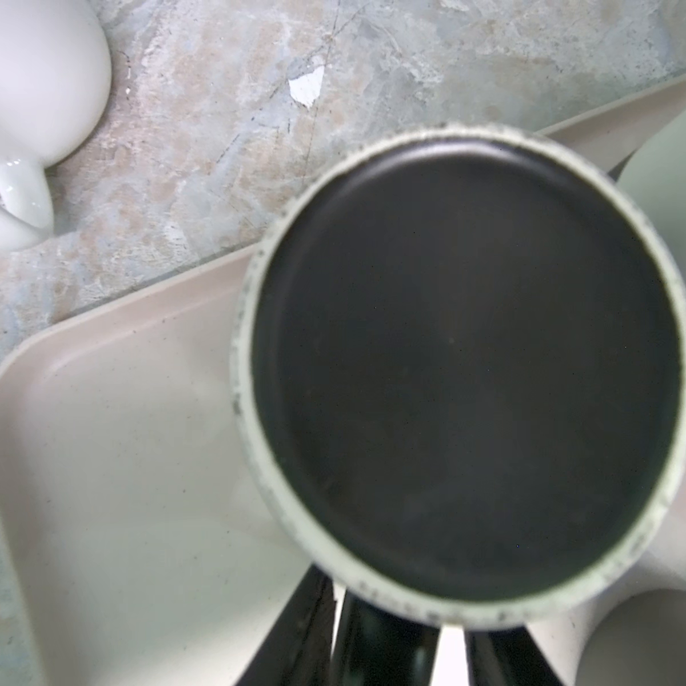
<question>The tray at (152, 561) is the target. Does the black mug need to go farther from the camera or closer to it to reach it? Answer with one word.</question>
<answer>farther</answer>
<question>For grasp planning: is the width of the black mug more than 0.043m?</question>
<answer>yes</answer>
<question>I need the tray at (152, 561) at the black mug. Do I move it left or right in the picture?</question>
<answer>right</answer>
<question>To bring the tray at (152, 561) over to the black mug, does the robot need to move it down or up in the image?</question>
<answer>up</answer>
